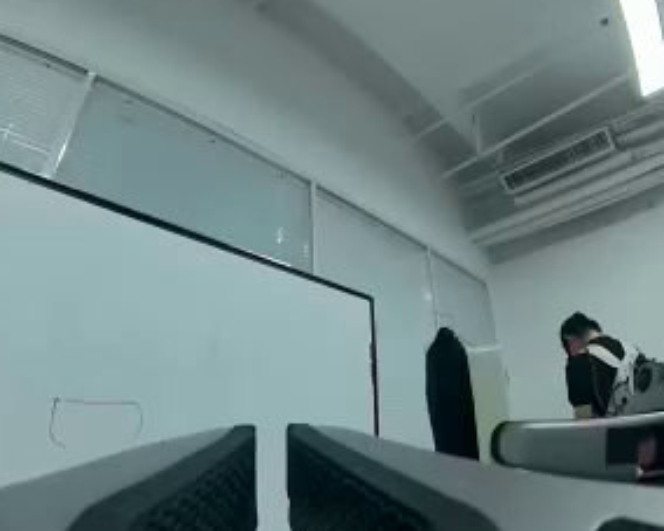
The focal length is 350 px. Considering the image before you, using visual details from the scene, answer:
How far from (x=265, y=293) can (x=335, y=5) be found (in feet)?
6.300

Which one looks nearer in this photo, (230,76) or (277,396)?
(277,396)

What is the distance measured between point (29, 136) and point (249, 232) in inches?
33.94

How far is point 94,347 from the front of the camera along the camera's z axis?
56.1 cm

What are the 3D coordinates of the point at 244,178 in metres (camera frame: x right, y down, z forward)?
(-0.368, -0.372, 1.445)

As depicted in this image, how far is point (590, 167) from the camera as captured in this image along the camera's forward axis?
263.4 centimetres

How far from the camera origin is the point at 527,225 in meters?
3.075

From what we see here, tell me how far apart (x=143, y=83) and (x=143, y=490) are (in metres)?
1.502

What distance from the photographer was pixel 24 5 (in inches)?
32.32

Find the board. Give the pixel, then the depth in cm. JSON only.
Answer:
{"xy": [181, 333], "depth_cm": 70.5}

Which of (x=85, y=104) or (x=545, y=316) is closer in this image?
(x=85, y=104)

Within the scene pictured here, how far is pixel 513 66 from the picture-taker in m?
2.292

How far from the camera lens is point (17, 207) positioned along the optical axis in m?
0.508

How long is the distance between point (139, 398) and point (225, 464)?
2.127 ft

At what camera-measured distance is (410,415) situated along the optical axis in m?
1.896

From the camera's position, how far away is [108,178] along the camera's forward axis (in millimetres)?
992

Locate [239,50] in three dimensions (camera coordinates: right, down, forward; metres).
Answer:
(-0.455, -1.138, 1.636)

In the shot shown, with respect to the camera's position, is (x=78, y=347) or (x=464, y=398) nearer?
(x=464, y=398)
